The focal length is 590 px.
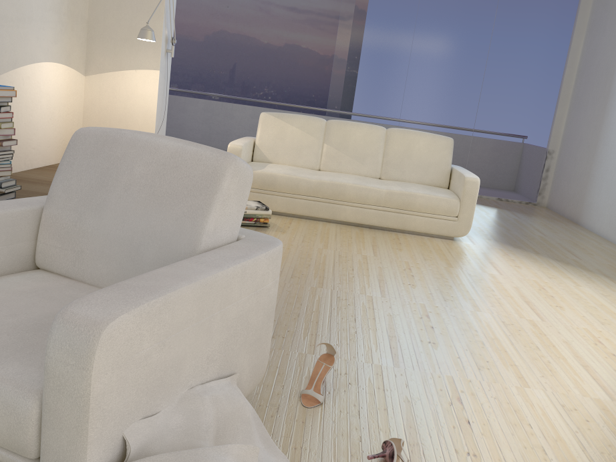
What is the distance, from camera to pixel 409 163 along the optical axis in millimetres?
5533

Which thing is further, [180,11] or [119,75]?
[180,11]

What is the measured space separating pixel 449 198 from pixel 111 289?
4.10 metres

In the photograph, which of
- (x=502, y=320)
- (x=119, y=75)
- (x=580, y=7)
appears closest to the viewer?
(x=502, y=320)

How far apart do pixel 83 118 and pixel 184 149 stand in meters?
4.32

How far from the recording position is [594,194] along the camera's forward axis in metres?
6.64

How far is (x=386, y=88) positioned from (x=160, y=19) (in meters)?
3.48

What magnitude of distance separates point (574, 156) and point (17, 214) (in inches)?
275

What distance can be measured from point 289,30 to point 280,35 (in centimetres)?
27

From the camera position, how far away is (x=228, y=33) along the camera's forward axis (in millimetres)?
12650

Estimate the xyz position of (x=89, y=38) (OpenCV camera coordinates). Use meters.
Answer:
(-2.03, -1.79, 5.48)

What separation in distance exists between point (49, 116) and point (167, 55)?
1288mm

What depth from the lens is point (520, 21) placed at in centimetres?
764

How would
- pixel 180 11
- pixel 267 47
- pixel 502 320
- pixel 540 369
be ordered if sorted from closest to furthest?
pixel 540 369 < pixel 502 320 < pixel 180 11 < pixel 267 47

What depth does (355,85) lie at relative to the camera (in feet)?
26.1

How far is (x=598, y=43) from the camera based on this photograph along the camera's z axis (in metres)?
7.13

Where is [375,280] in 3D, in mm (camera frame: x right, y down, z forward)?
(415, 303, 3640)

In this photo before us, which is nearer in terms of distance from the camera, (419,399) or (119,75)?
(419,399)

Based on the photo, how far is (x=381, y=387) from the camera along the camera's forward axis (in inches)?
89.3

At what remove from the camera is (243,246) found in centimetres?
177

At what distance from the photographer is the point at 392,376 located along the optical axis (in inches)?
93.5

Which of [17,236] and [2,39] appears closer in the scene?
[17,236]

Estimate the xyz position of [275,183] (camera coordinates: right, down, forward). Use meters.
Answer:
(-0.28, -0.41, 5.07)
